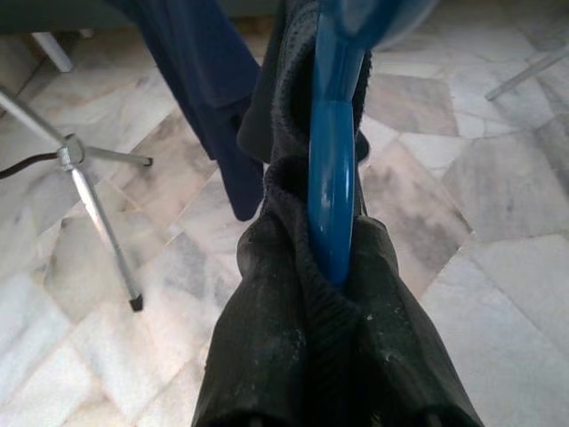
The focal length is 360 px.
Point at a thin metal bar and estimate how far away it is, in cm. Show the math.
Position in the image: (85, 190)
Edges: (74, 165), (136, 299)
Apparent span = √((136 - 74)² + (299 - 165)²) = 148 px
Physical span ≈ 31.9 cm
Depth = focal length · physical span / apparent span = 360 · 31.9 / 148 = 77.6 cm
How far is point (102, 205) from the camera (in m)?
0.989
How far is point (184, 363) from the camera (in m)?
0.750
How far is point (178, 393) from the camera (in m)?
0.721
